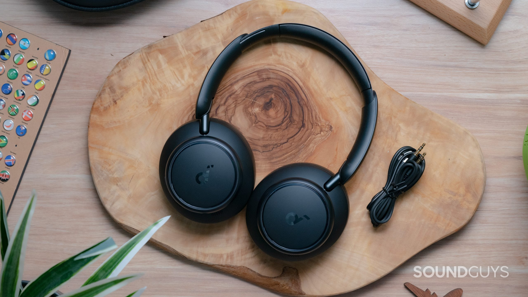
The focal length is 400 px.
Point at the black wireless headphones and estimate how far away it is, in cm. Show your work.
Position in the image: (286, 190)
Opposite edges: (226, 219), (324, 32)
Span in pixels = sqrt((324 - 226)^2 + (219 - 32)^2) = 211 px
True span ≈ 17.1 cm
Depth = focal length * true span / span in pixels = 400 * 17.1 / 211 = 32.4 cm
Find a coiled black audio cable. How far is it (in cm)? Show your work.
Position in the image: (397, 182)
Opposite edges: (373, 224), (424, 143)
Span in pixels = sqrt((424 - 373)^2 + (224 - 143)^2) = 96 px
True span ≈ 8.5 cm
Depth = focal length * true span / span in pixels = 400 * 8.5 / 96 = 35.4 cm
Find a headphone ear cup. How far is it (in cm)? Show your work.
Position in the image: (207, 172)
Opposite edges: (196, 121), (217, 221)
Span in pixels = sqrt((217 - 196)^2 + (221 - 121)^2) = 102 px
True span ≈ 8.2 cm
Depth = focal length * true span / span in pixels = 400 * 8.2 / 102 = 32.2 cm
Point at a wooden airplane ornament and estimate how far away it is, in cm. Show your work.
Position in the image: (429, 293)
Opposite edges: (405, 286), (461, 295)
Span in pixels = sqrt((461 - 405)^2 + (295 - 286)^2) = 57 px
True span ≈ 5.4 cm
Depth = focal length * true span / span in pixels = 400 * 5.4 / 57 = 37.9 cm
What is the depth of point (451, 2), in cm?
38.4
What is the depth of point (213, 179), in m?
0.32
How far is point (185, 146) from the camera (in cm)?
32.2
